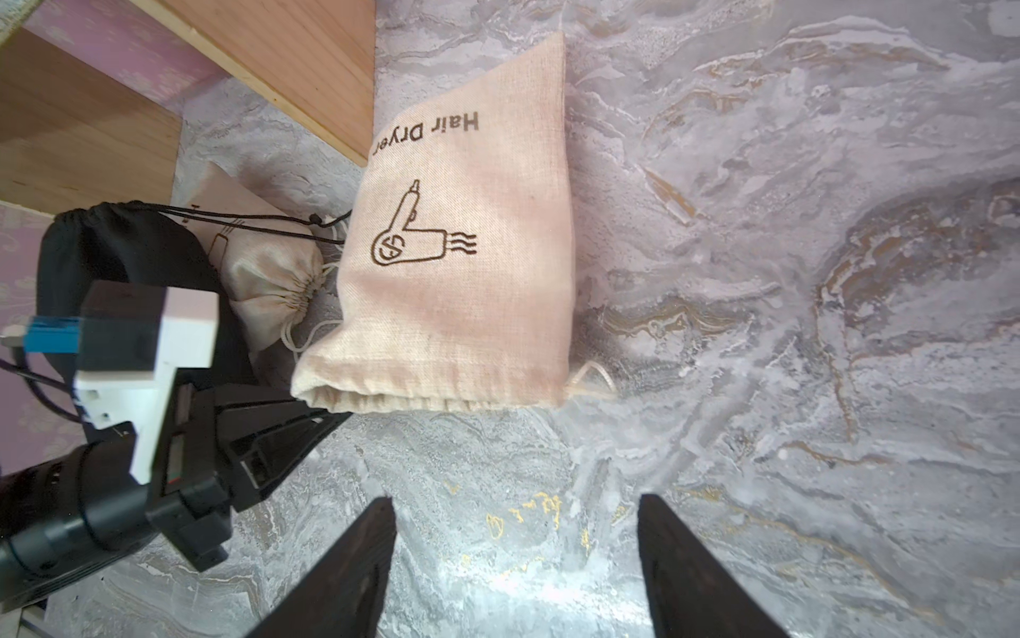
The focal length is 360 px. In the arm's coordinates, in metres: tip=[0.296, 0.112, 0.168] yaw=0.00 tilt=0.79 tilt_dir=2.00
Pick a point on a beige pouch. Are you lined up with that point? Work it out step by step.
Beige pouch: at (455, 277)
Going straight down, the gripper lands at: (604, 453)
Error right in the image ≈ -0.072 m
Error up in the image ≈ 0.099 m
Image right, in the arm's axes = (cos(yaw), sin(yaw)) = (cos(0.00), sin(0.00)) = (1.000, 0.000)
Image up, in the arm's axes = (-sin(yaw), cos(yaw)) = (0.000, 1.000)
Move = error right × image right + error up × image up = -0.072 × (1.000, 0.000) + 0.099 × (0.000, 1.000) = (-0.072, 0.099) m
New position = tip + move = (0.296, 0.112) + (-0.072, 0.099) = (0.224, 0.211) m
Distance to move = √((-0.072)² + 0.099²) = 0.122 m
Lined up (within 0.02 m)? 0.122 ≥ 0.02, so no
